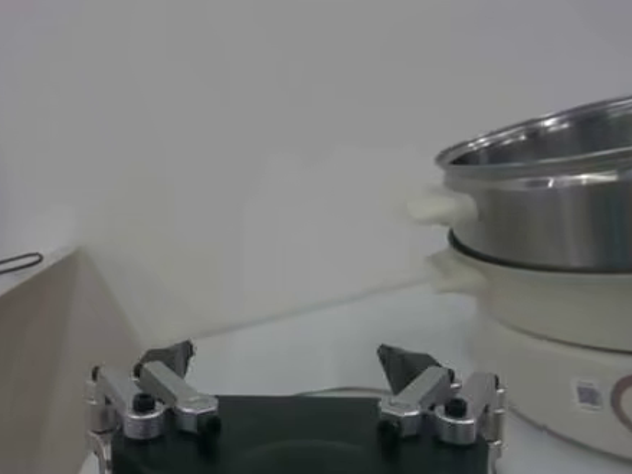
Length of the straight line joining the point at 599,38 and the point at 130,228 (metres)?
0.742 m.
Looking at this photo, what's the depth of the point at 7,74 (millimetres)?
680 mm.
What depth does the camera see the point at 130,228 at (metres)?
0.733 m.
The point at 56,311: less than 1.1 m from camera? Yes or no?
Yes.
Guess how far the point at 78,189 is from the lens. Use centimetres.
71.8 cm.
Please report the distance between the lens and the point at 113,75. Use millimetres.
687 mm.
